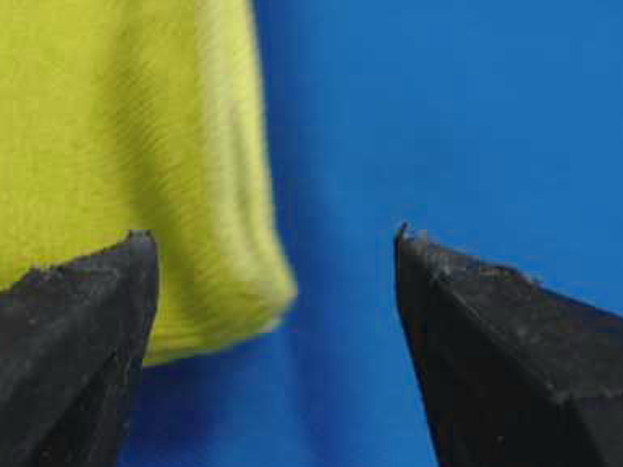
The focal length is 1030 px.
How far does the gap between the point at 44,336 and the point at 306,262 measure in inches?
4.53

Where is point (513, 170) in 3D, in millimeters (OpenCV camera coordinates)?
(46, -14, 237)

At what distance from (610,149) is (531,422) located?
15.2 centimetres

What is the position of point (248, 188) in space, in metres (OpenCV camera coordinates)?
(-0.012, -0.009, 0.201)

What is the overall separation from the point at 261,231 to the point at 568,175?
79 mm

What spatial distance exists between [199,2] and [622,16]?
4.10 inches

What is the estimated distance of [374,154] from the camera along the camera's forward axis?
9.21 inches

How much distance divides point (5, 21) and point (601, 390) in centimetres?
16.3

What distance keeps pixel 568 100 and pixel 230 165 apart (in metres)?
0.088

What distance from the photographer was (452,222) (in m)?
0.232

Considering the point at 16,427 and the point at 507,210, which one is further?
the point at 507,210

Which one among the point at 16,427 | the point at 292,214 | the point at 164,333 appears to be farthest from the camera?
the point at 292,214

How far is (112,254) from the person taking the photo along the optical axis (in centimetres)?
14.8

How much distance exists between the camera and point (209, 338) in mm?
194

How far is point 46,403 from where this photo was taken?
0.355ft

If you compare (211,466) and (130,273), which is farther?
(211,466)

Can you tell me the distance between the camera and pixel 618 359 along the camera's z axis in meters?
0.103

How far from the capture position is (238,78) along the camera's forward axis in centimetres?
20.8

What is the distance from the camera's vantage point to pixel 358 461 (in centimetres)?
20.7

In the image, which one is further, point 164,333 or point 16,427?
point 164,333

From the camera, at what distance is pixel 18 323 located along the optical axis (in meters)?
0.114

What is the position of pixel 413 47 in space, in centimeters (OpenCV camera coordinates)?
(2.4, -4.4, 24.2)

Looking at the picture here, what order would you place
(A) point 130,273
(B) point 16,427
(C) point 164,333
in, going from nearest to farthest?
(B) point 16,427, (A) point 130,273, (C) point 164,333
